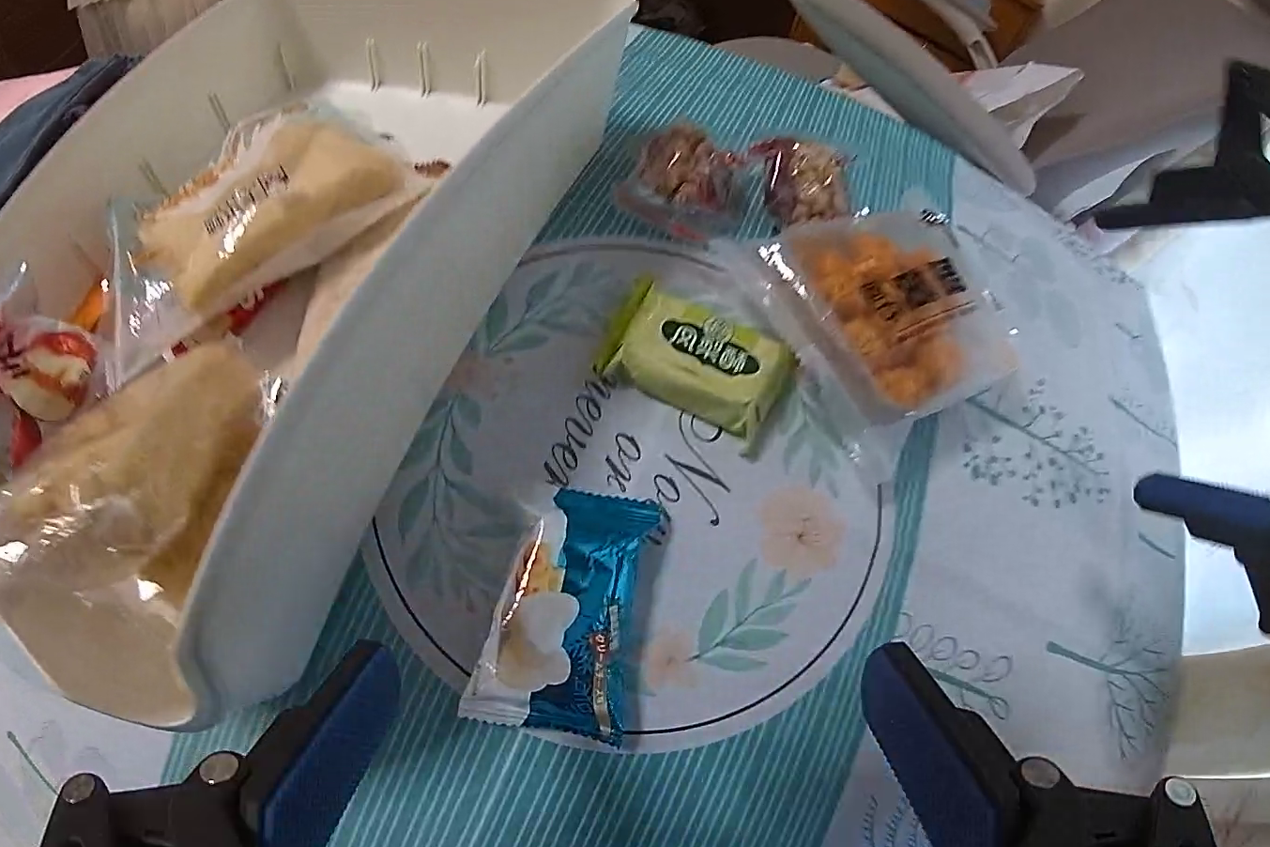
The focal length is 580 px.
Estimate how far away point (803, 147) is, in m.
0.223
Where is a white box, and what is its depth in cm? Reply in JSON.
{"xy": [411, 30], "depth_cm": 22.4}
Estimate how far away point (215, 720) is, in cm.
10.8
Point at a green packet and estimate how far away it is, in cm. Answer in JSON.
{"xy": [682, 352], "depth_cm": 20.4}
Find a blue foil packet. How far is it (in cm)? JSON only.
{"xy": [552, 654], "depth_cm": 16.3}
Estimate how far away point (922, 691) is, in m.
0.089
